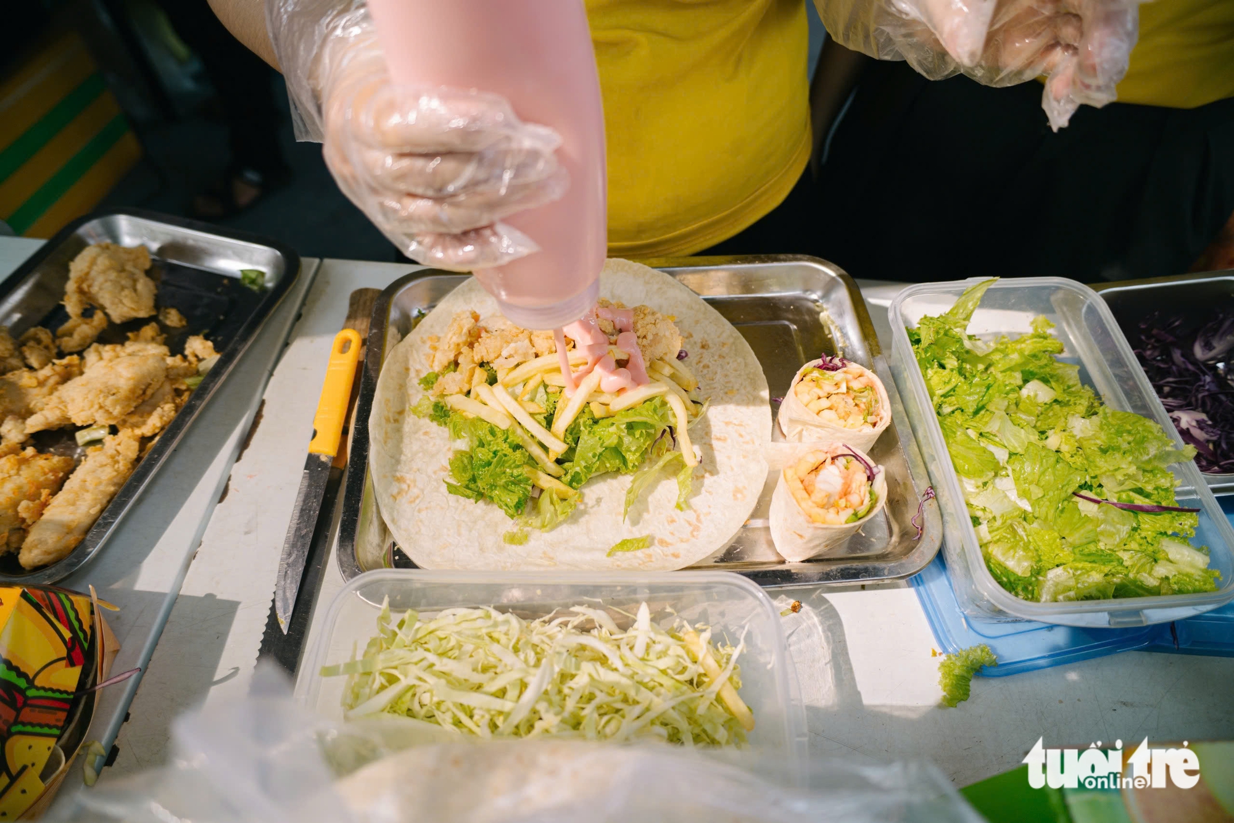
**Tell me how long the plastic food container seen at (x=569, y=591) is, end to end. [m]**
0.240m.

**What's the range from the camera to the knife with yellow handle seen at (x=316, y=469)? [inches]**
18.3in.

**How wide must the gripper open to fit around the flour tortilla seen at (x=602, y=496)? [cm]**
25.6cm.

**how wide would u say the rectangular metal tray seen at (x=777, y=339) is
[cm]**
21.9cm.

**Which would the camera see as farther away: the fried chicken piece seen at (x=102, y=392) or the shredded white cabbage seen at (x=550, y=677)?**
The fried chicken piece.

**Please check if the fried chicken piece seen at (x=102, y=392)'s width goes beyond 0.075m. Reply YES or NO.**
NO.

